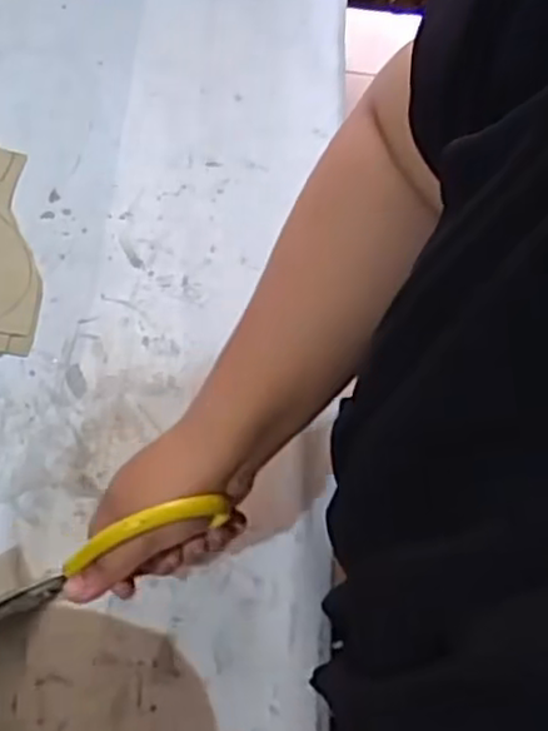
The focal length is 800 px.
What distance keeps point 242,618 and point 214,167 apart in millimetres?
400

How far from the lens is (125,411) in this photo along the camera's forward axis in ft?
2.20

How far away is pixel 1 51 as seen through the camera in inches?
31.86

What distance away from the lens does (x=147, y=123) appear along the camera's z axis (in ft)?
2.54

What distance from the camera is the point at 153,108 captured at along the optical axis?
0.78 meters

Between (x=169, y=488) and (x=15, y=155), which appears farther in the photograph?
(x=15, y=155)

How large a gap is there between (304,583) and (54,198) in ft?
1.33

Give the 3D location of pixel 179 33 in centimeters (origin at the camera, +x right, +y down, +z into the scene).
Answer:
(-9.9, -35.2, 80.7)

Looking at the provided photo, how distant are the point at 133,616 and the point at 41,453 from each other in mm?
145

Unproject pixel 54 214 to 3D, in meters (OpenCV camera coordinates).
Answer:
(-0.207, -0.142, 0.730)

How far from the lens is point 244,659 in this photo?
0.62m

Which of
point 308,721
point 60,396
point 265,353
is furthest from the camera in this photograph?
point 60,396

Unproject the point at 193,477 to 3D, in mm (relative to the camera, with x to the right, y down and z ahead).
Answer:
(-49, 64, 483)

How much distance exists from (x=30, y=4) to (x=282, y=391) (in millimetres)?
611

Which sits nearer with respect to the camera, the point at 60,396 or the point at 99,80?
the point at 60,396

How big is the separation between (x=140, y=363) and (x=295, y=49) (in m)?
0.38

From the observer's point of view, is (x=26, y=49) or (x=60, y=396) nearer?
(x=60, y=396)

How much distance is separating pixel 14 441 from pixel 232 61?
0.44 meters

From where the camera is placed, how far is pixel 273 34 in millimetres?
814

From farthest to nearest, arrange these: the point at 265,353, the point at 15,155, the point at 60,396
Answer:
the point at 15,155
the point at 60,396
the point at 265,353

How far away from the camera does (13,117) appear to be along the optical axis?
763 mm

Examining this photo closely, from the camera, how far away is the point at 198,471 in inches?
18.98

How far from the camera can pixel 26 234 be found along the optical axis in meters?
0.72
